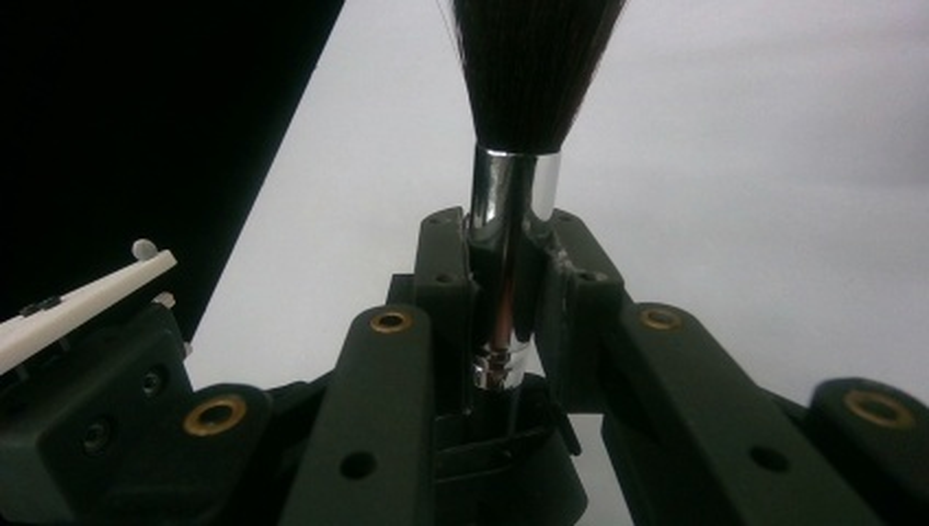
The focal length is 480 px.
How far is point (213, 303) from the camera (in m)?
0.428
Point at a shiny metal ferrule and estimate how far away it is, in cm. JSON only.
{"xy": [513, 187], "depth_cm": 8.8}
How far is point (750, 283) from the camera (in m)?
0.161
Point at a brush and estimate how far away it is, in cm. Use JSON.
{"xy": [531, 42], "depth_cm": 7.0}
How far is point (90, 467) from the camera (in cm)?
10.8
